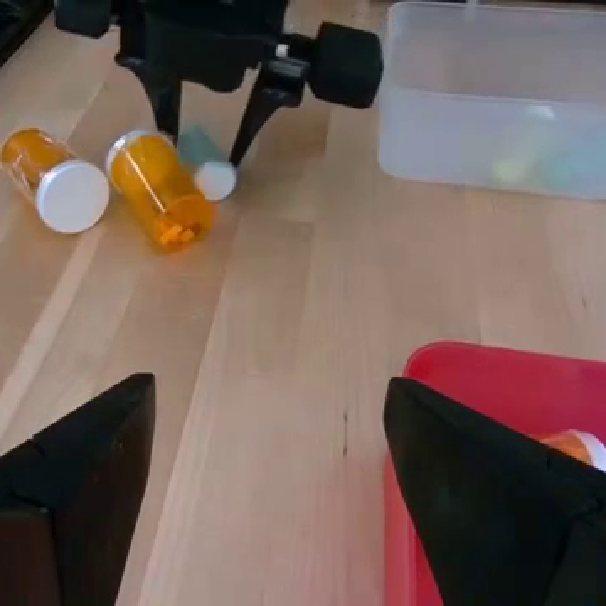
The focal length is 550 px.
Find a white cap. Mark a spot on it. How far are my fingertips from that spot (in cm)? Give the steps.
Where the fingertips would meet: pixel (274, 404), depth ≈ 11.0 cm
White cap: pixel (74, 187), depth ≈ 32.3 cm
Ahead = object depth − fingertip depth = 32.3 − 11.0 = 21.3 cm
Right of the fingertips ≈ -9.9 cm
Down from the fingertips ≈ -9.1 cm
Total distance = √(ahead² + right² + down²) = √(21.3² + (-9.9)² + (-9.1)²) = 25.2 cm
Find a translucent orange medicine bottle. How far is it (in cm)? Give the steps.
Pixel: (172, 209)
Edges: (124, 137), (192, 239)
Size in pixels = √((192 − 124)² + (239 − 137)²) = 123 px
Real size ≈ 7.4 cm
Depth = focal length × real size / size in pixels = 550 × 7.4 / 123 = 33.1 cm
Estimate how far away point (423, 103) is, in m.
0.322
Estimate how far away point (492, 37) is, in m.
0.404
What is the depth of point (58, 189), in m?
0.317
